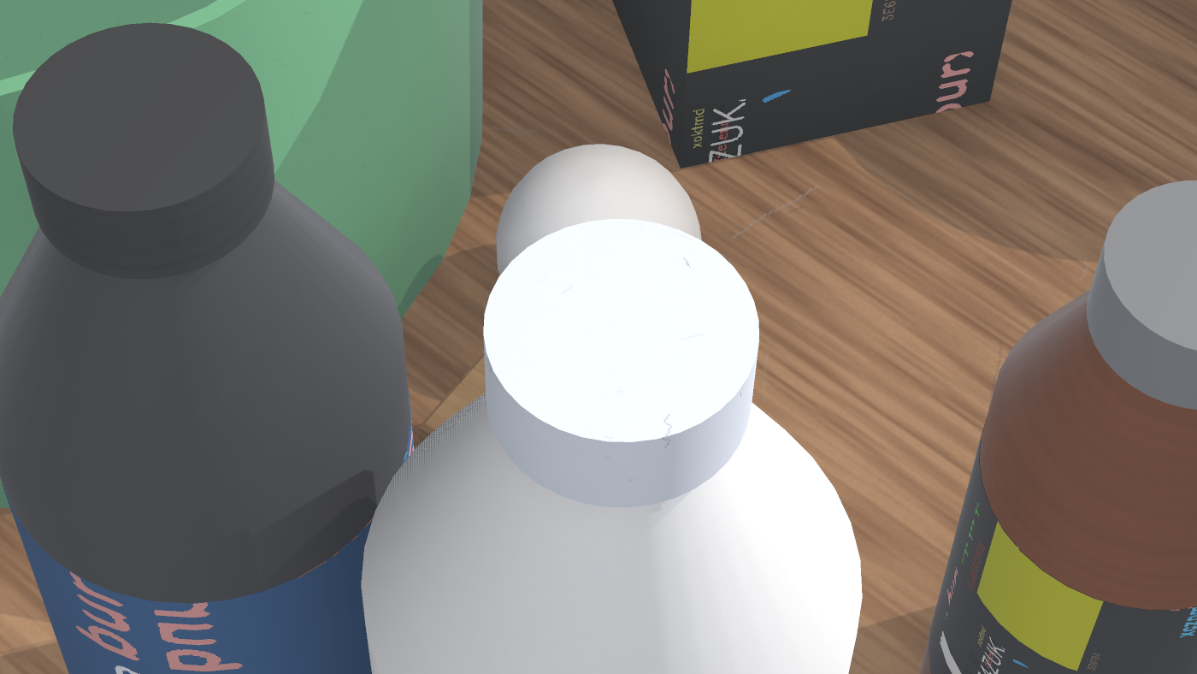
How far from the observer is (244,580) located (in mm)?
320

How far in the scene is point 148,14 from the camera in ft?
1.69

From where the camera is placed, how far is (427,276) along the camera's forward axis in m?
0.48

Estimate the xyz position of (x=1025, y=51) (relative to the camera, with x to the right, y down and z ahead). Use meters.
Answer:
(0.093, -0.062, 0.518)

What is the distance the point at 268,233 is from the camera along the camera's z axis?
0.983 ft

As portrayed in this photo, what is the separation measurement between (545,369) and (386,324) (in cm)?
7.4

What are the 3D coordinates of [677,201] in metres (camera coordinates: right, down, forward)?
(0.015, -0.026, 0.449)

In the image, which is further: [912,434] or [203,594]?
[912,434]

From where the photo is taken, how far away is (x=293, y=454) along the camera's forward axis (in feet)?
1.01

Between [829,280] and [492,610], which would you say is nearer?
[492,610]

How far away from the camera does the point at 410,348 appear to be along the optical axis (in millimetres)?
469

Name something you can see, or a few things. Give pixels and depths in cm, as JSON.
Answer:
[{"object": "bottle", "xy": [189, 374], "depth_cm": 29.8}]

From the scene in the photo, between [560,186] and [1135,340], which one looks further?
[560,186]

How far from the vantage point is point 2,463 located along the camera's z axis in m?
0.32

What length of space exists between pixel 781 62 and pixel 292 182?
0.12 meters

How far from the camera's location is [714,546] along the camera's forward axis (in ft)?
0.89

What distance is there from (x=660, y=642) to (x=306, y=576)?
2.79 inches

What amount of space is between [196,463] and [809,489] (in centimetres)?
7.8
